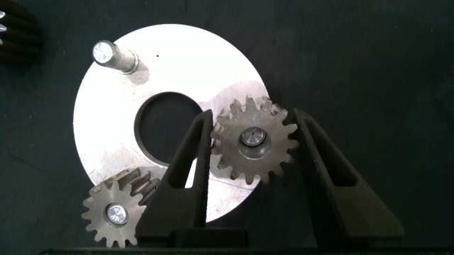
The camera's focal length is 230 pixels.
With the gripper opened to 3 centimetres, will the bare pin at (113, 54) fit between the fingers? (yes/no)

Yes.

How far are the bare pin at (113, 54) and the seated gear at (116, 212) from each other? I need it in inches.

3.7 inches.

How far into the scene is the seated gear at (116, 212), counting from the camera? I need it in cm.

13.7 centimetres.

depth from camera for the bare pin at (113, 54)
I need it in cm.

13.2 centimetres.

